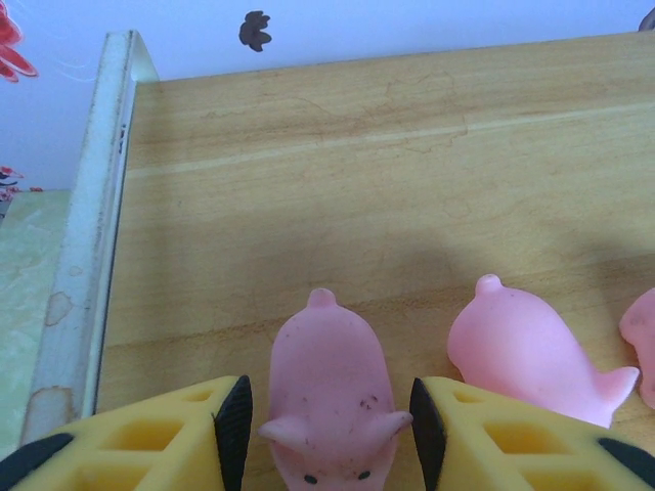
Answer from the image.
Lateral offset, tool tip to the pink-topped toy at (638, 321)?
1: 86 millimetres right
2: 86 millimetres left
1
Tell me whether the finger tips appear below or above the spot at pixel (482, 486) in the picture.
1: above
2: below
1
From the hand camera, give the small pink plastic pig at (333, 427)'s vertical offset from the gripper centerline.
2 millimetres down
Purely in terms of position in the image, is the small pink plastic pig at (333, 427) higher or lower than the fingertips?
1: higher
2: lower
2
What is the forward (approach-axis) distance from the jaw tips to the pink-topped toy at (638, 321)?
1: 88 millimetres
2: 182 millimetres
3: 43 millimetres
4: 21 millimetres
4
